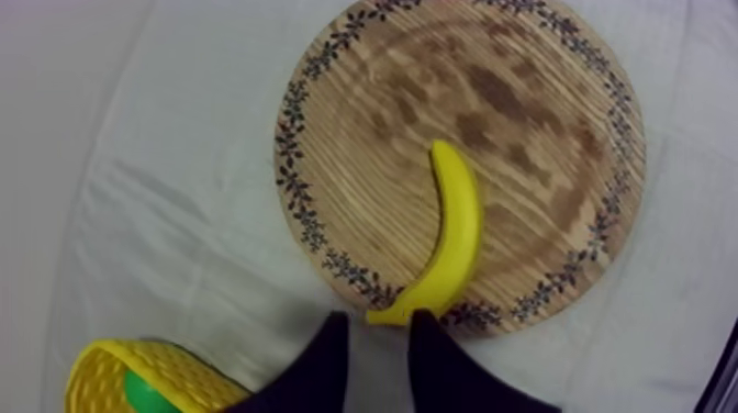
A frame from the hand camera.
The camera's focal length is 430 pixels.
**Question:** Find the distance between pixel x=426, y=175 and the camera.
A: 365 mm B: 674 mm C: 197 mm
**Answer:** A

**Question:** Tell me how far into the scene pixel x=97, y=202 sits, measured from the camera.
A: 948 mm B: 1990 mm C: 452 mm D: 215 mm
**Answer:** C

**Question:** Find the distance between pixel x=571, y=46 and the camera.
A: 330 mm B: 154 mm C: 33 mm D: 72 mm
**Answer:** A

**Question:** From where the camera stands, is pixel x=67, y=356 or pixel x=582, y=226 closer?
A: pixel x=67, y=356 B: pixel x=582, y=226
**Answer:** B

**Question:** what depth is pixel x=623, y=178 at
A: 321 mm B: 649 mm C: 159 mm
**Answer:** A

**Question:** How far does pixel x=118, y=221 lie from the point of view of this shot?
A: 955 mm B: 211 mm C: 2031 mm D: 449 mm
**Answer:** D

